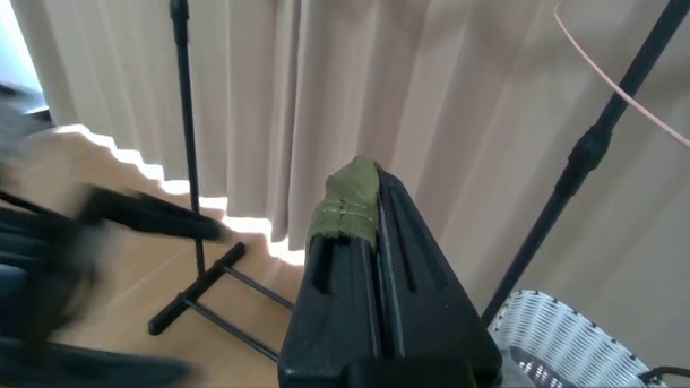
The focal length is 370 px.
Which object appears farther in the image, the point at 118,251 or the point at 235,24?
the point at 118,251

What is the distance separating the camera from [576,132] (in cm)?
71.5

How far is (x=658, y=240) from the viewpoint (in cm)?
76.6

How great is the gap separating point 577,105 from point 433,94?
0.272 m

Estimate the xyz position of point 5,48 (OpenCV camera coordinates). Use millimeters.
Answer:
(-1320, -567, 1378)

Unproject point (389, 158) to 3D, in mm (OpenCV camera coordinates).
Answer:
(111, -86, 909)

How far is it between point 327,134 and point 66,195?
43.40 inches

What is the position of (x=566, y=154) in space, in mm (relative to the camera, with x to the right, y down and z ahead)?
(449, -80, 743)

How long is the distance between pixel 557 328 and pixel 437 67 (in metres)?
0.569

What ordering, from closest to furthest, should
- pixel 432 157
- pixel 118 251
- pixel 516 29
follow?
pixel 516 29, pixel 432 157, pixel 118 251

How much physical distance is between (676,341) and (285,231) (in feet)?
3.553

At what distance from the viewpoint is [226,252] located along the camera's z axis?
1187 millimetres

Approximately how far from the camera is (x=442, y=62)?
755mm

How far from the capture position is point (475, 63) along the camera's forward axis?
724 millimetres

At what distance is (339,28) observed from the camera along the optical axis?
784mm

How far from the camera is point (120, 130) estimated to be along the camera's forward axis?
51.50 inches

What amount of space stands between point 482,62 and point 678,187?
0.442m

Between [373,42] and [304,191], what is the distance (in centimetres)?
47.8

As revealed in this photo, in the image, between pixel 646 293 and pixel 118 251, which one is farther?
pixel 118 251

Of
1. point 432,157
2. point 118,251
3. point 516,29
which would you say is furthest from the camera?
point 118,251

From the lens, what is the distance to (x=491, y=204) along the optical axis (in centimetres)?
87.3

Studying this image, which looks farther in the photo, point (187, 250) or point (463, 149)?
point (187, 250)

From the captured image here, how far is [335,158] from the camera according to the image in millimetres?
990
